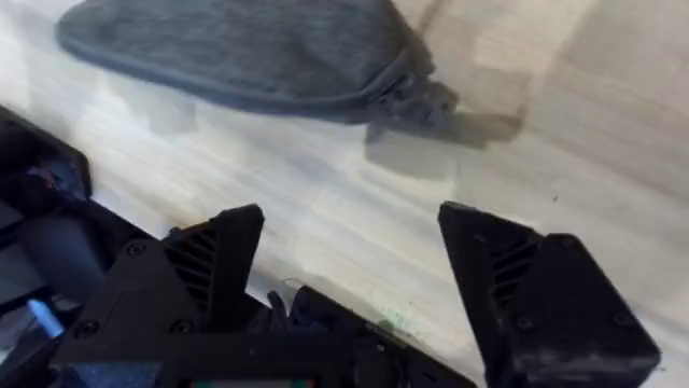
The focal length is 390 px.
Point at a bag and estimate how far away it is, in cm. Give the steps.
Position in the image: (238, 49)
Endpoints: (57, 24), (432, 70)
Size in pixels = sqrt((432 - 57)^2 + (70 - 24)^2) = 378 px
Actual size: about 24.1 cm
Distance from the camera = focal length * actual size / size in pixels = 390 * 24.1 / 378 = 24.9 cm
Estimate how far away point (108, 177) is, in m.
0.464
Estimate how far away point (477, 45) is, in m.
0.235
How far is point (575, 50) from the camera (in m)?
0.216
